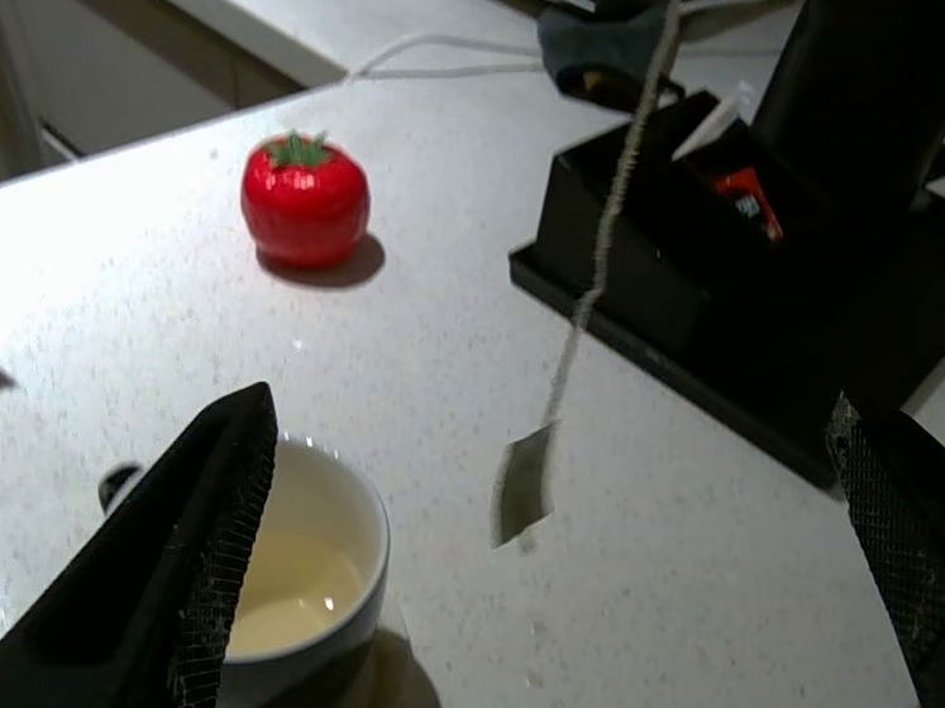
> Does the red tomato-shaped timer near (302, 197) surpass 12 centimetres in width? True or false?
False.
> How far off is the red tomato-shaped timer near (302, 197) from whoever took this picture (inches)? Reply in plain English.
Measured from the camera, the red tomato-shaped timer near (302, 197) is 18.5 inches away.
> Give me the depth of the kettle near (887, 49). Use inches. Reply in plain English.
The camera sees the kettle near (887, 49) at a depth of 19.4 inches.
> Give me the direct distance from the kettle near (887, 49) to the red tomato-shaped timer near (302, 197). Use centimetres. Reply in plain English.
Going straight from the kettle near (887, 49) to the red tomato-shaped timer near (302, 197) covers 36.2 centimetres.
